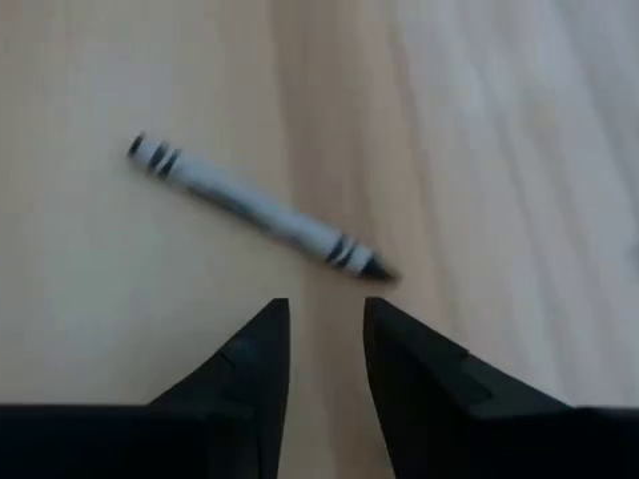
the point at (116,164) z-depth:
124 millimeters
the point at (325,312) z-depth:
132 millimeters
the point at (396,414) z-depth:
82 millimeters
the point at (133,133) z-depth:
128 millimeters
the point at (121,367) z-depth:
109 millimeters
